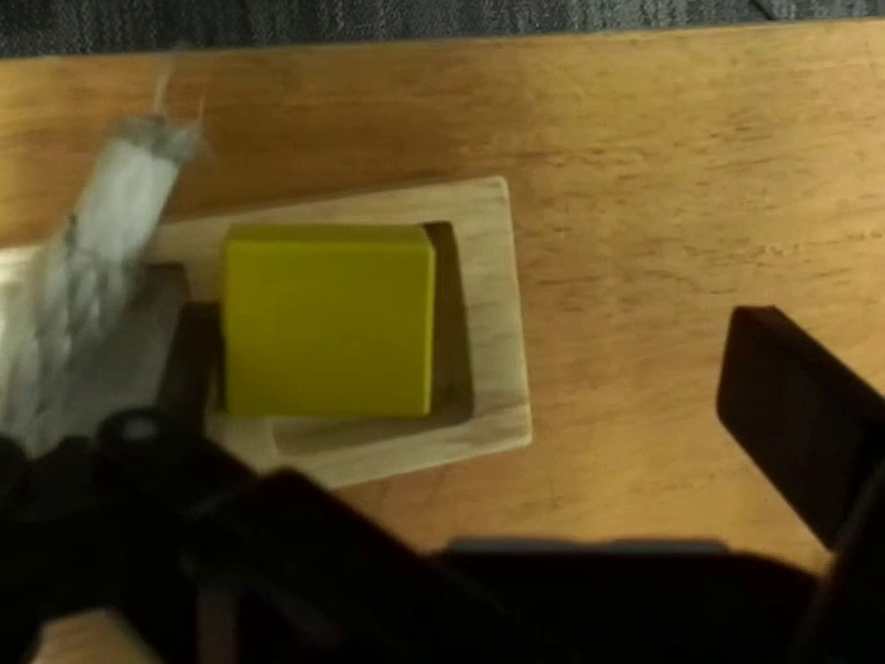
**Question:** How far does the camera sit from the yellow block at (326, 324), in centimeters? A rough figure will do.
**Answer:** 14 centimeters

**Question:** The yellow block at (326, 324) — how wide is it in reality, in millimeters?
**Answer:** 31 millimeters

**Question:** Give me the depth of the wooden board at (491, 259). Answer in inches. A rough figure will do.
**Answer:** 7 inches

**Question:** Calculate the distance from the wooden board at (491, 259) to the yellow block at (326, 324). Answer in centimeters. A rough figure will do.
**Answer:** 5 centimeters

